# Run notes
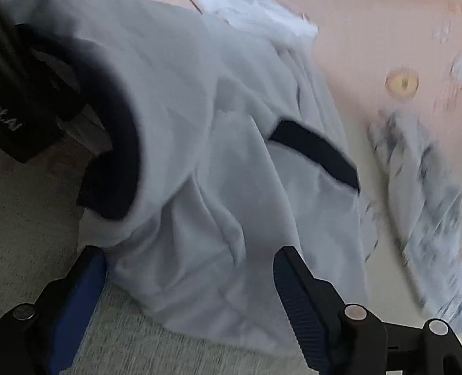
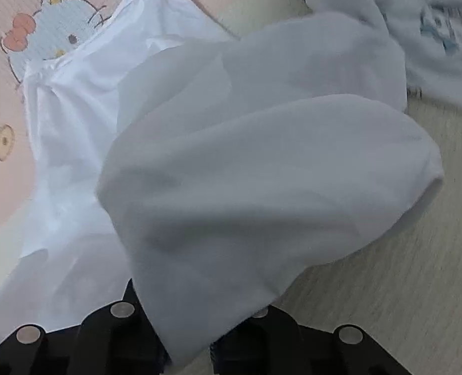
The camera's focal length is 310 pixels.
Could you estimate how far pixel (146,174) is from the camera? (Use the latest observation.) ~7.9 centimetres.
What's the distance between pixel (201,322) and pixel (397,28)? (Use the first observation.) ~59.5 centimetres.
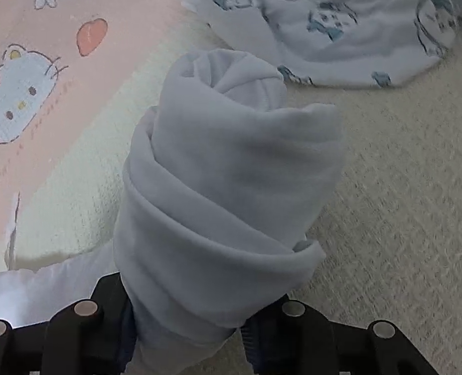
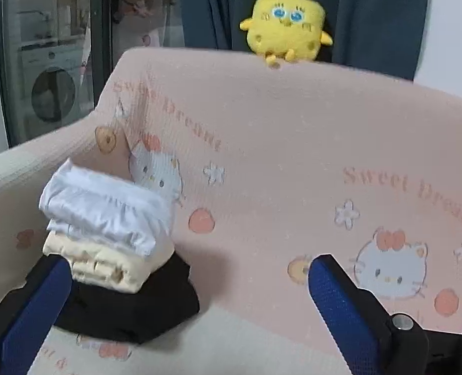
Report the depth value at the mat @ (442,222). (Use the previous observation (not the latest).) ~10.6 centimetres.
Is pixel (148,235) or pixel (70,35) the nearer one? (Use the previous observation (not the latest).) Pixel (148,235).
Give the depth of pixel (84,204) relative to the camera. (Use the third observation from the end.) ~24.6 centimetres.
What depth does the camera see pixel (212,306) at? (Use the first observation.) ~13.6 centimetres.
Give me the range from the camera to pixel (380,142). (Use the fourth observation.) ~55.4 centimetres.
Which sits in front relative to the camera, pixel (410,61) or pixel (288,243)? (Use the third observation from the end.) Pixel (288,243).
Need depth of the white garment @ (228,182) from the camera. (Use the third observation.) ~8.0 centimetres.
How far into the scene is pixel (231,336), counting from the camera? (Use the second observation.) ~7.5 centimetres.
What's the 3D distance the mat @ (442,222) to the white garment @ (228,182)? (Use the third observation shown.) ~9.6 centimetres.
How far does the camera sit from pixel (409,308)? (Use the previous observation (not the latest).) ~10.2 centimetres.
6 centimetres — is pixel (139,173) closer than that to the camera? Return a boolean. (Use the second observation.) False
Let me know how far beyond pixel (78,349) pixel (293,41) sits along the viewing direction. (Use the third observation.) ~11.6 centimetres.
